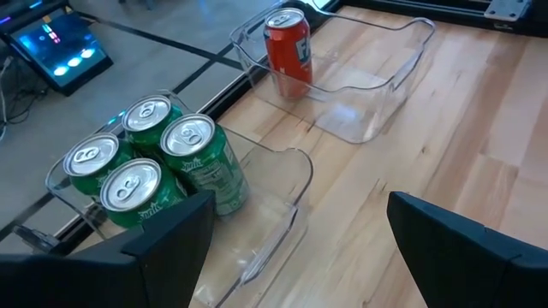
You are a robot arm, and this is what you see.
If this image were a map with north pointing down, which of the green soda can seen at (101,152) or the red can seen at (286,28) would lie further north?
the green soda can
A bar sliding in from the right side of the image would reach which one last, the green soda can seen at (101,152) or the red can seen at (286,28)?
the green soda can
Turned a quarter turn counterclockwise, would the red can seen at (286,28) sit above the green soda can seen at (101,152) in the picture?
yes
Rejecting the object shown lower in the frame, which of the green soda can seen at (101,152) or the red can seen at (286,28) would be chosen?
the red can
